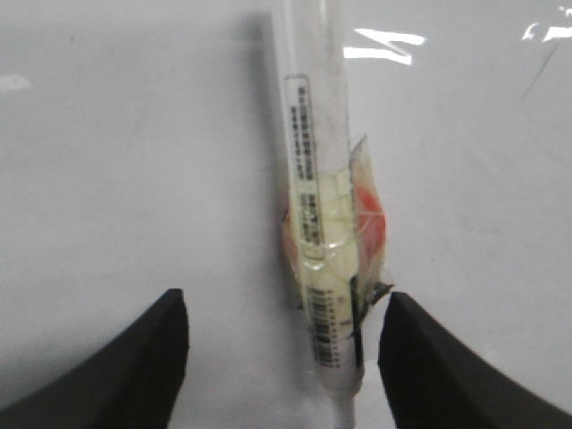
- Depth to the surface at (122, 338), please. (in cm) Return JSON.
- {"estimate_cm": 8.6}
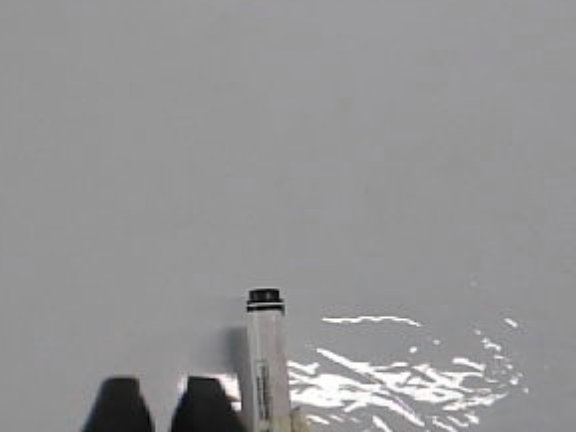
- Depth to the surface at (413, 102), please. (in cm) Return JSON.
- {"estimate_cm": 46.6}
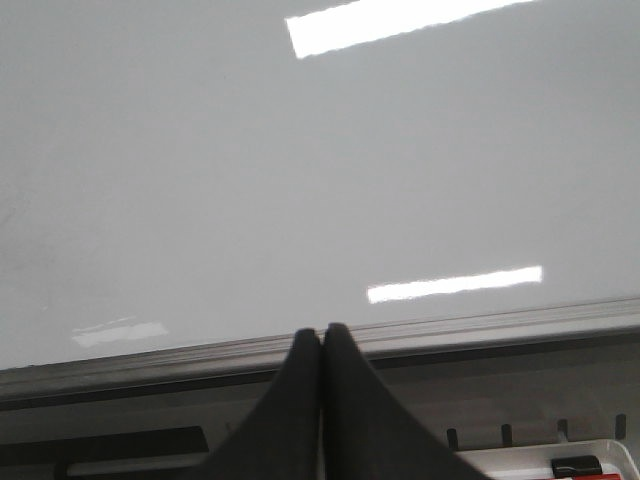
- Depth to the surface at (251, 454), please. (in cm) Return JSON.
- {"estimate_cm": 6.6}
